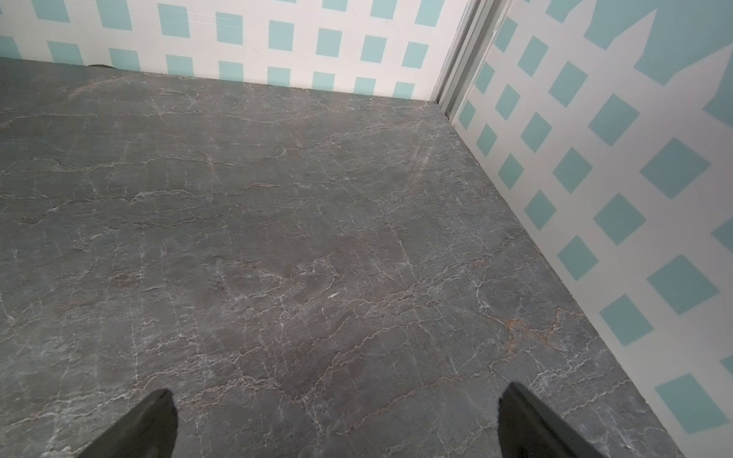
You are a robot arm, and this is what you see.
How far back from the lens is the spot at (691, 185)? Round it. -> 25 cm
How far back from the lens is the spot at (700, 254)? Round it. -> 24 cm
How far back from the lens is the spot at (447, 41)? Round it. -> 45 cm
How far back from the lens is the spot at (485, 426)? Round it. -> 19 cm
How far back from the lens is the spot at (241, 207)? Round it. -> 24 cm
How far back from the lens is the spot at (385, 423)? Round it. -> 17 cm
